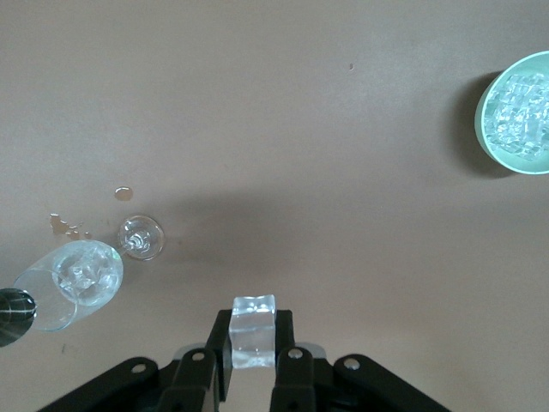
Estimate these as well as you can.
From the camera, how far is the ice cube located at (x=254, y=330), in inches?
Depth: 5.4 in.

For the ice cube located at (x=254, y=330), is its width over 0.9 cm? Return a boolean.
True

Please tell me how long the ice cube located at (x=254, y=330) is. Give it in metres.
Roughly 0.032 m.

